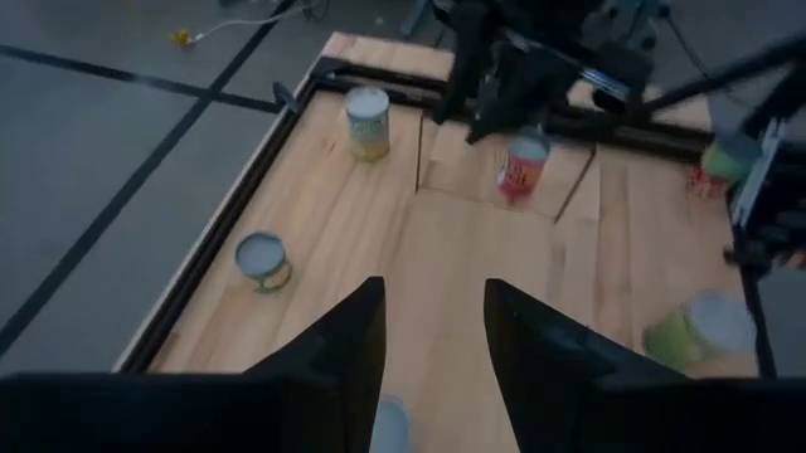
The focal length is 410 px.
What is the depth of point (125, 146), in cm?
191.3
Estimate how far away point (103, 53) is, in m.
2.32
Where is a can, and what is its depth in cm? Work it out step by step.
Pixel: (368, 98)
Edges: (366, 87), (368, 160)
Size in the image = √((368 − 366)² + (160 − 87)²) = 73 px
Actual size ≈ 11.3 cm
Depth = focal length × actual size ÷ size in the image = 410 × 11.3 ÷ 73 = 63.5 cm
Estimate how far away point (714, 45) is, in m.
2.33
